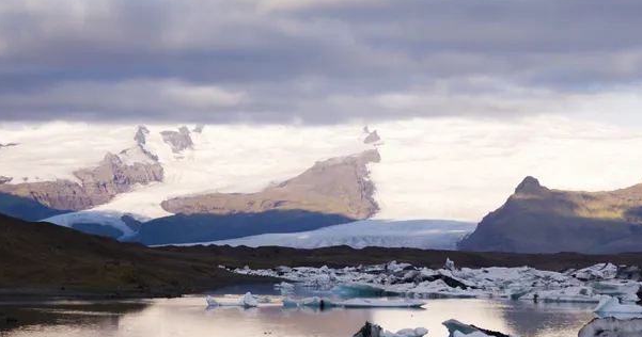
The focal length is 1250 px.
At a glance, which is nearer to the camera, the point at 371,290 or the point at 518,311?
the point at 518,311

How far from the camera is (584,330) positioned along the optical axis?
119 feet

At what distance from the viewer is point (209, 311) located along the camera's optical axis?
175 ft

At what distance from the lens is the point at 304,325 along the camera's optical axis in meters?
45.3

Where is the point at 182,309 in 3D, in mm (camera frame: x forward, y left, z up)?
(55066, 6014, -6169)

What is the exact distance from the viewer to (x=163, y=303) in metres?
60.8

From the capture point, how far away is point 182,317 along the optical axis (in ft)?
162

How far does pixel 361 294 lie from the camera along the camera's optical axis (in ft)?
252

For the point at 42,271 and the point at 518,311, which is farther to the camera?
the point at 42,271

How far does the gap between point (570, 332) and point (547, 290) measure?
35.7m

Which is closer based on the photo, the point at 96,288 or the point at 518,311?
the point at 518,311

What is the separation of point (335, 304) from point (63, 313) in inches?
584

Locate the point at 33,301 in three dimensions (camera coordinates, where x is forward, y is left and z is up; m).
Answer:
(57.34, 12.84, -5.97)

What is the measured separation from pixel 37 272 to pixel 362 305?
2093cm

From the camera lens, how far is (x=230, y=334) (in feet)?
132

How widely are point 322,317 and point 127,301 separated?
47.5 ft

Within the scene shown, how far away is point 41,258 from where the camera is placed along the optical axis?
75393 mm

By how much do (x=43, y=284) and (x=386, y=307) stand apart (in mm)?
19625

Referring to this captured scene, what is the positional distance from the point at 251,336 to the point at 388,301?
1018 inches

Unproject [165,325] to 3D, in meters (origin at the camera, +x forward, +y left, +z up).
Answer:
(44.09, 5.40, -5.49)

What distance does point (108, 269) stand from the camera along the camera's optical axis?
246 ft
